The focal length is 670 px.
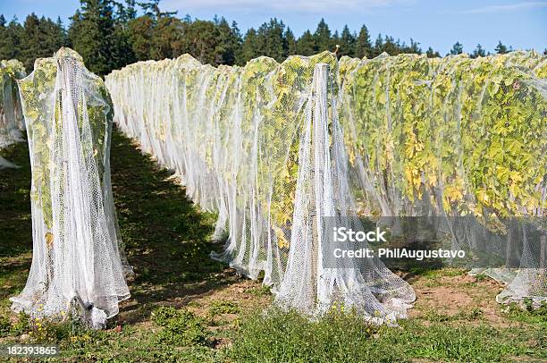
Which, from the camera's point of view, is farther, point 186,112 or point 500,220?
point 186,112

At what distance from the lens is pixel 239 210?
7.43 meters

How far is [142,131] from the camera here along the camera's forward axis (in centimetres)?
1709

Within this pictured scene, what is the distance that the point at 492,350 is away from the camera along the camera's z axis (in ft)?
14.4

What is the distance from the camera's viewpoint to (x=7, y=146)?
16078mm

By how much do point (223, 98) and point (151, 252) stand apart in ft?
7.27

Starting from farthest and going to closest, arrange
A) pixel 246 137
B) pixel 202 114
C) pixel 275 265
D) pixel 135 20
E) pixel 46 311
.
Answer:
pixel 135 20
pixel 202 114
pixel 246 137
pixel 275 265
pixel 46 311

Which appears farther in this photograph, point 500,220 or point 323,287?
point 500,220

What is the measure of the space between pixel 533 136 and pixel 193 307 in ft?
10.8

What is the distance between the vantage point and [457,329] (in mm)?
4844

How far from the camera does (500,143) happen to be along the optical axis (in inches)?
242

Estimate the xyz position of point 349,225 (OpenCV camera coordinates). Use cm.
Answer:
(61, 35, 537)

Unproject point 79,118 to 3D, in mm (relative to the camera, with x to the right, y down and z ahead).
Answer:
(-1497, -488, 5215)

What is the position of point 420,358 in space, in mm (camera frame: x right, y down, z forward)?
(951, 1148, 4359)

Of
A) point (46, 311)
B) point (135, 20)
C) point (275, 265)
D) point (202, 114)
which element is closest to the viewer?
point (46, 311)

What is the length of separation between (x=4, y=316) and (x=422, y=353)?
322 cm

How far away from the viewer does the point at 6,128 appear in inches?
687

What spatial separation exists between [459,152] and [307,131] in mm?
2207

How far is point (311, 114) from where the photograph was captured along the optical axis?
537 cm

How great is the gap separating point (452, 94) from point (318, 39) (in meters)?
66.2

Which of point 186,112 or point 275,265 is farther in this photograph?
point 186,112

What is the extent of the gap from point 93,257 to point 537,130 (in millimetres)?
3897

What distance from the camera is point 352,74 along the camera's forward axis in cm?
862
